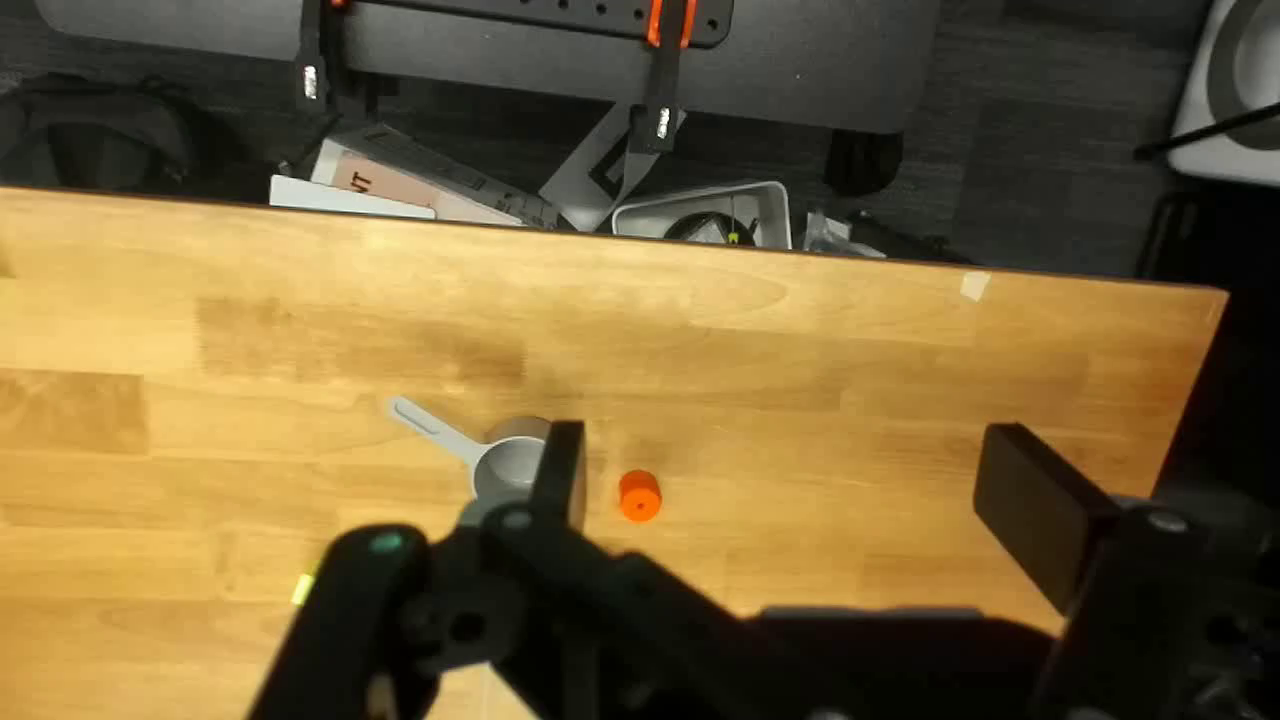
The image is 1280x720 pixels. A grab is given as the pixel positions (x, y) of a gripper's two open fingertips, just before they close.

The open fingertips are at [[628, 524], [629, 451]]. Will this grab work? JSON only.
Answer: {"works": true}

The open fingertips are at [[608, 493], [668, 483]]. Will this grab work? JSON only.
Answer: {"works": true}

